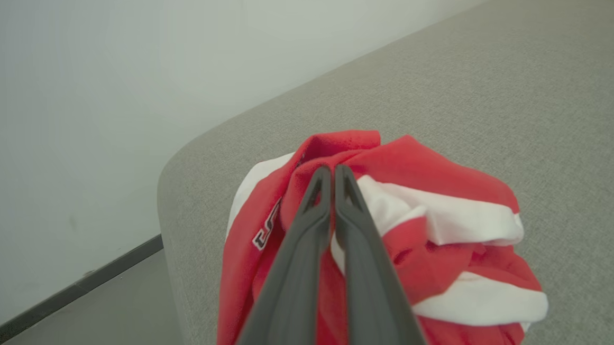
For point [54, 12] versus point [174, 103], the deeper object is point [174, 103].
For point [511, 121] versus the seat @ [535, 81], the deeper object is the seat @ [535, 81].
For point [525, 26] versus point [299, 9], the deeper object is point [299, 9].
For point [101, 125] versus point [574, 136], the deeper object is point [101, 125].
